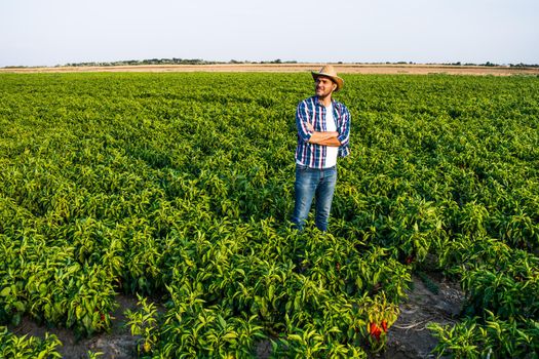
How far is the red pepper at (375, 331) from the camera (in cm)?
403.1
